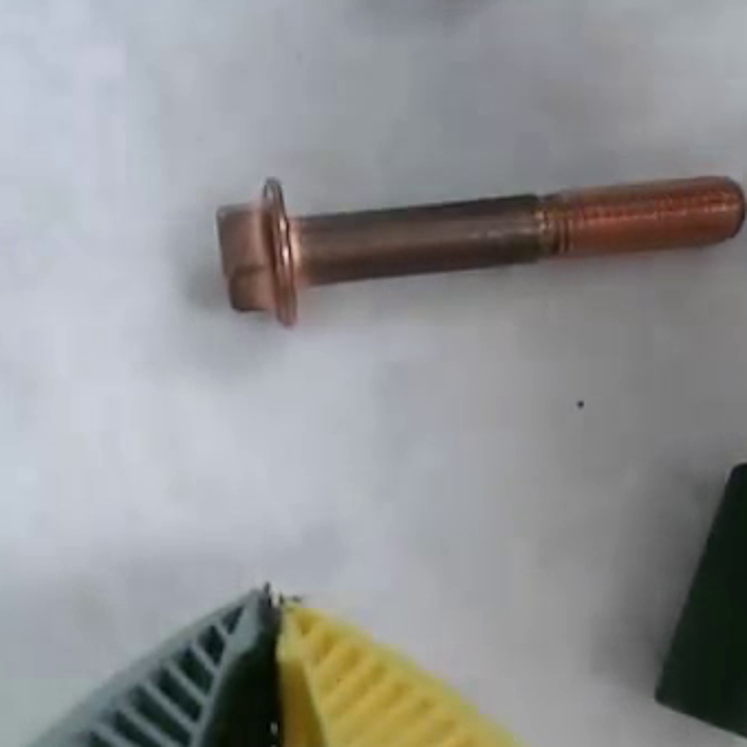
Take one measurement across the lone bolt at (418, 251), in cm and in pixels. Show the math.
Real span ≈ 6.4 cm
Edges: (221, 254), (671, 249)
Span in pixels = √((671 - 221)² + (254 - 249)²) = 450 px
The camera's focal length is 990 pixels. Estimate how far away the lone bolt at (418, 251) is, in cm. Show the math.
Distance from the camera = focal length · real span / span in pixels = 990 · 6.4 / 450 = 14.1 cm
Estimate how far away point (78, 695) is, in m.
0.14
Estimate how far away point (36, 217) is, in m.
0.15
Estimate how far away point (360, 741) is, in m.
0.10
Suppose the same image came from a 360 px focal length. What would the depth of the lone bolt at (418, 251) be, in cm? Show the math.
Distance from the camera = focal length · real span / span in pixels = 360 · 6.4 / 450 = 5.1 cm
